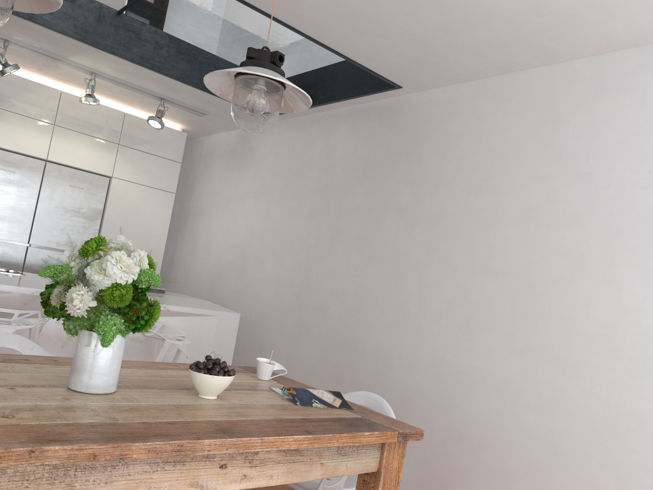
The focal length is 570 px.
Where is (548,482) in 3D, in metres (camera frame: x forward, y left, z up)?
(2.62, -1.03, -1.10)

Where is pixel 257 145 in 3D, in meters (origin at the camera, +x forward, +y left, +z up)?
(5.09, 0.62, 0.90)

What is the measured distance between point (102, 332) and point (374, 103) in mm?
2945

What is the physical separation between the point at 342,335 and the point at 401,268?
2.15 ft

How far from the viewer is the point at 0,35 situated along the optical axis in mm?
3947

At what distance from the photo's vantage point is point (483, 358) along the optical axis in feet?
9.79

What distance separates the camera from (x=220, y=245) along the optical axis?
5263 mm

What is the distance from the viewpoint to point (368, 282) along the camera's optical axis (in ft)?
12.2

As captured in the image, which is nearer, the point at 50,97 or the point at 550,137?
the point at 550,137

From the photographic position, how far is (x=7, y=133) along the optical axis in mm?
4627

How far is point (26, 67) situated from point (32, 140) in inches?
23.0

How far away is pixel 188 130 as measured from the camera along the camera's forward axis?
5.79 m

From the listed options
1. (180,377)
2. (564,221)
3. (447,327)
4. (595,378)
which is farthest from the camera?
(447,327)

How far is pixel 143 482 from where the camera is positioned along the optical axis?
1270mm

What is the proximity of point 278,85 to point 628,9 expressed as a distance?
5.21ft

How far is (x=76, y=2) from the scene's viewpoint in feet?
12.4

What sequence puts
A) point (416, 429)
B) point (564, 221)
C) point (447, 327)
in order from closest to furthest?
1. point (416, 429)
2. point (564, 221)
3. point (447, 327)

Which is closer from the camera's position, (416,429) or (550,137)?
(416,429)

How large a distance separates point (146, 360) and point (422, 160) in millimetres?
2130

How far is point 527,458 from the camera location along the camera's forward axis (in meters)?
2.71

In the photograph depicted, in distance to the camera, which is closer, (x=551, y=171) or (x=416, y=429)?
(x=416, y=429)

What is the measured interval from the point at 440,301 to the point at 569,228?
32.8 inches

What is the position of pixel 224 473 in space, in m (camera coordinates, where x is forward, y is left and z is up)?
(1.41, 0.25, -0.57)
